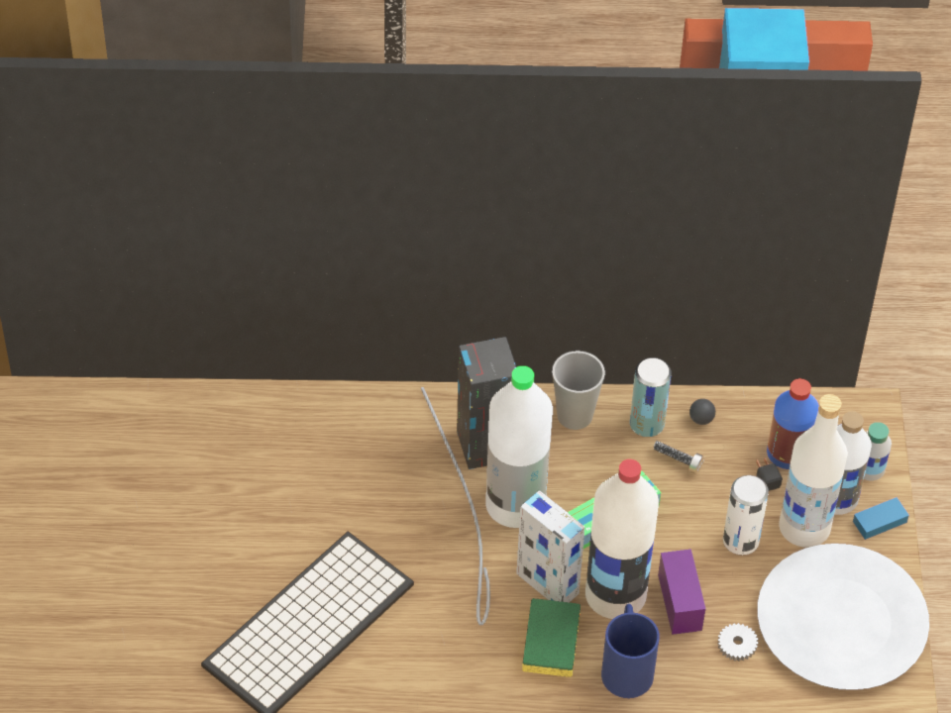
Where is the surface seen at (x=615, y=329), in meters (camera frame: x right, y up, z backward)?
(0.233, 0.045, -4.501)

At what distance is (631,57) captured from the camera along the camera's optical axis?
5696 mm

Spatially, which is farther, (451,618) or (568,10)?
(568,10)

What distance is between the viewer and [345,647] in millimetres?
3813

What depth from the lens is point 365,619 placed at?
3.83m

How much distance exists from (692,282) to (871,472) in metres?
0.55

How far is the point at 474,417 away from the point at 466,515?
15.4cm

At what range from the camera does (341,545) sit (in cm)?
391.0

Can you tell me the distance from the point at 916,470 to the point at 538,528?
58.58 inches

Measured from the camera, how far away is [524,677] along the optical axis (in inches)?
149.49

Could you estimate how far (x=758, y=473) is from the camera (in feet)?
13.11

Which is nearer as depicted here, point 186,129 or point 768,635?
point 768,635

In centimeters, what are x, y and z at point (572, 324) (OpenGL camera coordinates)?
(16.0, 5.3, -449.0)

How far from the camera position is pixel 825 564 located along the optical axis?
3.91 metres

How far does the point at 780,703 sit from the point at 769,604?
15.5 centimetres

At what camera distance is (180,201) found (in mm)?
4246

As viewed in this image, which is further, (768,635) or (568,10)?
(568,10)

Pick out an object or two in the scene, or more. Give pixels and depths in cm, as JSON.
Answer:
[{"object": "cup", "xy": [577, 388], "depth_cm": 407.1}]
